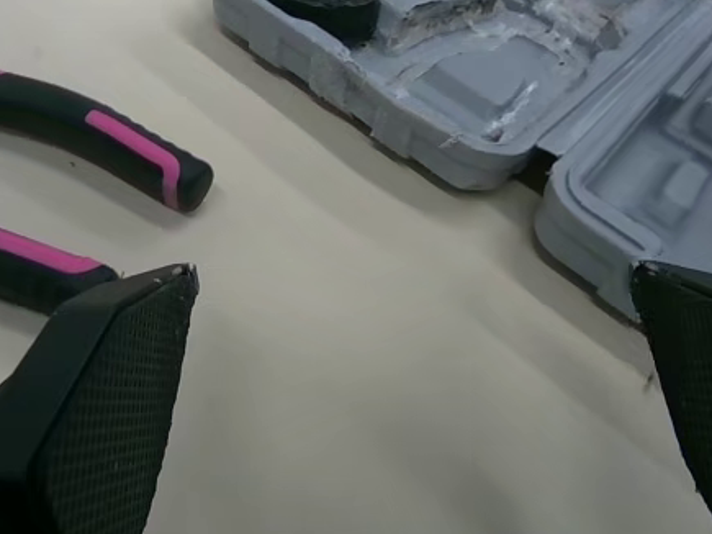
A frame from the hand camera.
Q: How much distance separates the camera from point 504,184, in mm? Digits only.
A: 189
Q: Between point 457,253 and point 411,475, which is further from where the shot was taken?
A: point 457,253
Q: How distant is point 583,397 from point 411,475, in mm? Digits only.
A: 47
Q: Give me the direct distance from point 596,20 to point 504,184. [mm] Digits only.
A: 116
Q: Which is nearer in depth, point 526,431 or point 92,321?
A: point 92,321
